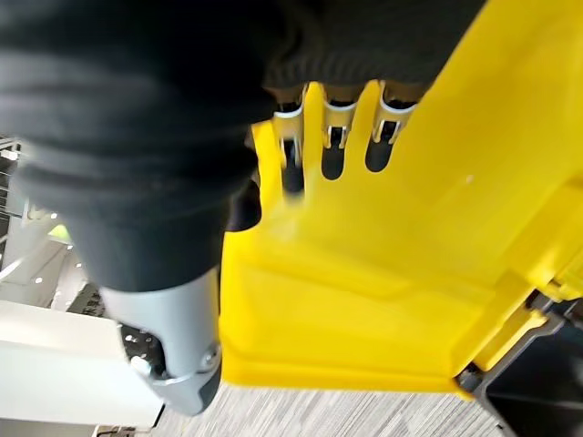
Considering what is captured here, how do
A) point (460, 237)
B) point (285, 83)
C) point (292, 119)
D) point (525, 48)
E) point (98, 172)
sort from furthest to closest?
1. point (460, 237)
2. point (525, 48)
3. point (292, 119)
4. point (285, 83)
5. point (98, 172)

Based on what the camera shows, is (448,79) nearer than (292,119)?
No

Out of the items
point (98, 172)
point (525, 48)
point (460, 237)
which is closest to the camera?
point (98, 172)

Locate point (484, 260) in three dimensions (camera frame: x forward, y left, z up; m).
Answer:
(0.251, -0.180, -0.026)

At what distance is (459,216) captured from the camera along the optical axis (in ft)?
0.76

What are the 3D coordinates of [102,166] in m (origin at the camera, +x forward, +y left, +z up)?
(0.053, 0.032, 0.012)

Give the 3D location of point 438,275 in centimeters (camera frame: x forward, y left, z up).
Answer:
(24.9, -13.9, -3.8)

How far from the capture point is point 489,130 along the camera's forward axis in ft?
0.67

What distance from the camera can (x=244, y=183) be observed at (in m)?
0.07

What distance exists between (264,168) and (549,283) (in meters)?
0.24

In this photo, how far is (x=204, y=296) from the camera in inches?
3.16

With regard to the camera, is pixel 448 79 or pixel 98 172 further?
pixel 448 79

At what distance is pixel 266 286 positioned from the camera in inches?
8.58

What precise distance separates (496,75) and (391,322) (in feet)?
0.65

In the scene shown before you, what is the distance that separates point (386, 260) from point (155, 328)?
0.20 metres

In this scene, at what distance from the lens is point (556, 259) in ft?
0.72

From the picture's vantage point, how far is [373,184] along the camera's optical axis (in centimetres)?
20.3

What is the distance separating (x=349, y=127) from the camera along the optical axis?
0.14m

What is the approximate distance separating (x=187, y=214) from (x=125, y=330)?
1.78 inches

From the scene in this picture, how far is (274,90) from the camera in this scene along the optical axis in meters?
0.07

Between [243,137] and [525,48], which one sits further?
[525,48]

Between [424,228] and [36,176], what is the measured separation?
0.24 meters
